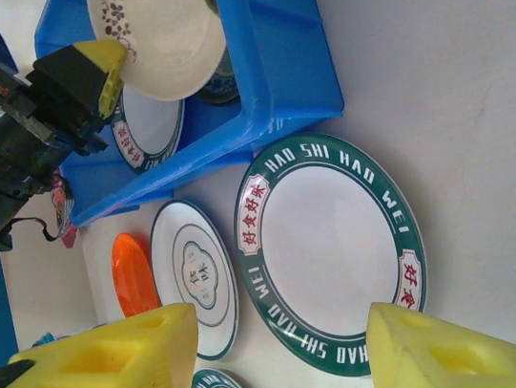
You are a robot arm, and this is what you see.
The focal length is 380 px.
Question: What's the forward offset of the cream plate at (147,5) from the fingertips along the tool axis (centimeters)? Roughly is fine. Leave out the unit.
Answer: 29

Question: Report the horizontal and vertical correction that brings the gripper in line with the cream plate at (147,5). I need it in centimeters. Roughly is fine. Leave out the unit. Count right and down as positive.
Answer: -12, -7

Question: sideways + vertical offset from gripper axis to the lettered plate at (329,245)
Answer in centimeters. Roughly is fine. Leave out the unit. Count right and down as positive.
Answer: 4, 10

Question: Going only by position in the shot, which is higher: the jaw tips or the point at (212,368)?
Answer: the jaw tips

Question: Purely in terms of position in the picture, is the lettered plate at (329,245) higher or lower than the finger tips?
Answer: higher

